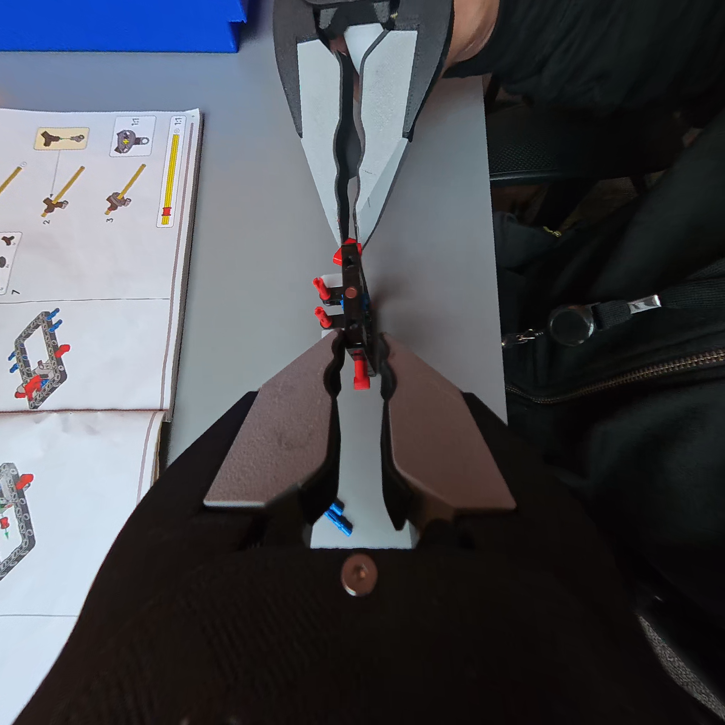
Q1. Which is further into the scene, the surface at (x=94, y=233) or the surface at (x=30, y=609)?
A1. My answer is the surface at (x=94, y=233).

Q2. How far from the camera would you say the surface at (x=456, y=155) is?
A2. It's 0.268 metres away.

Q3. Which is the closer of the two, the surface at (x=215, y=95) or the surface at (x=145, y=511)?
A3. The surface at (x=145, y=511) is closest.

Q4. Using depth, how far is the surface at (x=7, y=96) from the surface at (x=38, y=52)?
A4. approx 0.055 metres

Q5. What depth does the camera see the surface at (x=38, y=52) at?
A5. Close to 0.289 metres.

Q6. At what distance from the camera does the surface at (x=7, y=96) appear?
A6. About 0.278 metres from the camera.

